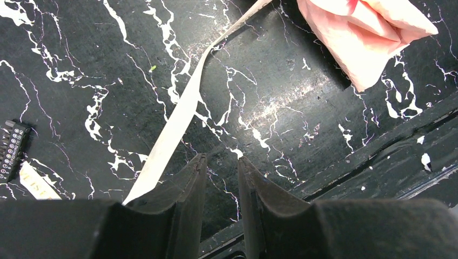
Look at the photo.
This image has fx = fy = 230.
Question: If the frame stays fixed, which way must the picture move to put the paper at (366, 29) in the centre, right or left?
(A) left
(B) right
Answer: (A)

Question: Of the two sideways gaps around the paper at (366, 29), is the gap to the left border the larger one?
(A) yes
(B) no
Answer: (A)

